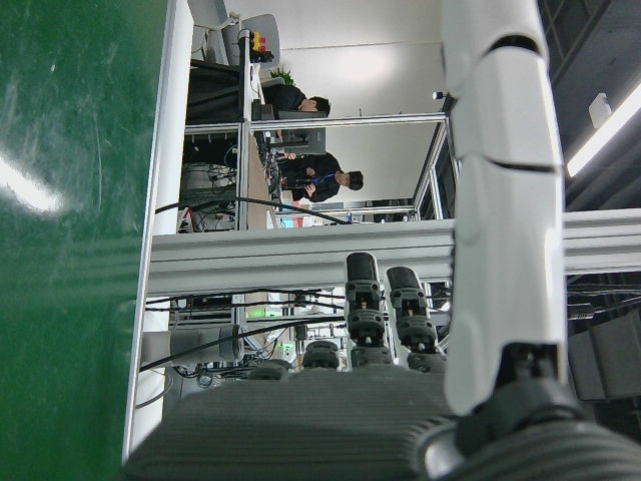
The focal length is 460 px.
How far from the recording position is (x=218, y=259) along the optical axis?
0.47m

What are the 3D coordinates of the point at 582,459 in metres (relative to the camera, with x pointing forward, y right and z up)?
(0.077, 0.044, -0.036)

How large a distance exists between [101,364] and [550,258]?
0.854 feet

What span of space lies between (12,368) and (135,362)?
0.13 m

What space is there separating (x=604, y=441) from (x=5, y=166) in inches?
8.94

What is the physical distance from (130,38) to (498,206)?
1.108 ft

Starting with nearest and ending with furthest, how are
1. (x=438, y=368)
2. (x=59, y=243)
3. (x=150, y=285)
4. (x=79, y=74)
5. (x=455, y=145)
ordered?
(x=455, y=145) < (x=438, y=368) < (x=59, y=243) < (x=79, y=74) < (x=150, y=285)

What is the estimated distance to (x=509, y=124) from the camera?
0.297 feet

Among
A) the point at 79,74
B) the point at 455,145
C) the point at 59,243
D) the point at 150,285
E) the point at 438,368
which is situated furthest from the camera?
the point at 150,285

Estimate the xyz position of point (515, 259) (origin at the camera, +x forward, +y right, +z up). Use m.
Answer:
(0.087, 0.036, -0.003)

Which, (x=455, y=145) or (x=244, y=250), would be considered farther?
(x=244, y=250)

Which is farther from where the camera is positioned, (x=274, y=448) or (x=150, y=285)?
(x=150, y=285)

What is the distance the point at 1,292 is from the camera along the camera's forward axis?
19.0cm

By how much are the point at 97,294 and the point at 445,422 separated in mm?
235

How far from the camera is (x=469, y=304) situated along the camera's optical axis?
0.306 feet

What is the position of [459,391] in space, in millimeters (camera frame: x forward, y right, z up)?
(96, 28, -30)

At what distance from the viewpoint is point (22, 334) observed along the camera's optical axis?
202mm

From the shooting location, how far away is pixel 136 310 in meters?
0.33

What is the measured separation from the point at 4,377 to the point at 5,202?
0.07 metres

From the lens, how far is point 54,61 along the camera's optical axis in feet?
0.78

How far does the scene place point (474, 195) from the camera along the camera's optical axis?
0.308 ft

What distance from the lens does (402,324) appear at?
0.755ft

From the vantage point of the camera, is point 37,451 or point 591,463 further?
point 37,451
